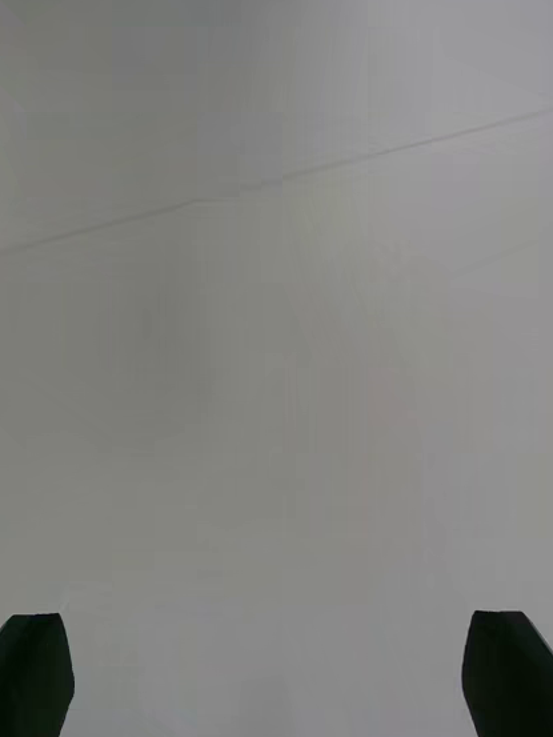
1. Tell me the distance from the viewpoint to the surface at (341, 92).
approximately 29.2cm
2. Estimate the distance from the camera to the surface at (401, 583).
approximately 24.6cm
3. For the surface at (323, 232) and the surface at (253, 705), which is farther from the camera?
the surface at (323, 232)
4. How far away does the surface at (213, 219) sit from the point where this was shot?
approximately 28.6cm
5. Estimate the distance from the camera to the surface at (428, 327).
approximately 26.5cm
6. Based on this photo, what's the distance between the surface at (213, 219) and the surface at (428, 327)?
approximately 12.7cm
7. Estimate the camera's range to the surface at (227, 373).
approximately 27.0cm
